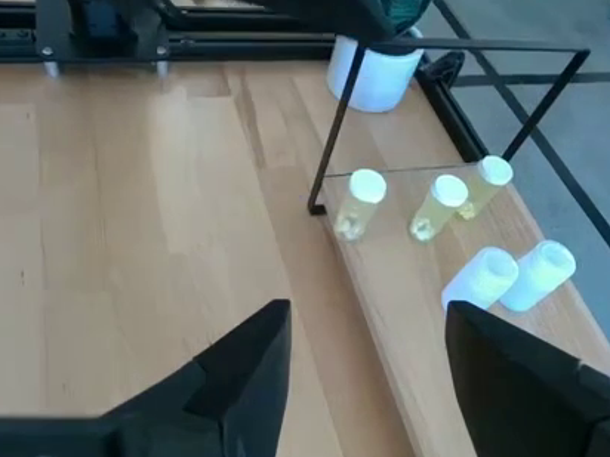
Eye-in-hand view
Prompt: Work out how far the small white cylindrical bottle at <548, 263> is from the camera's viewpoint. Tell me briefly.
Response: About 347 mm.

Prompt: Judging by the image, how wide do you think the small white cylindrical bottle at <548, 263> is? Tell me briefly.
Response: 32 mm or so.

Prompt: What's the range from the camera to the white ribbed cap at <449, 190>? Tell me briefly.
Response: Around 367 mm.

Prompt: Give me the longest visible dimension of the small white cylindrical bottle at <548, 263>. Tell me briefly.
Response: It measures roughly 66 mm.

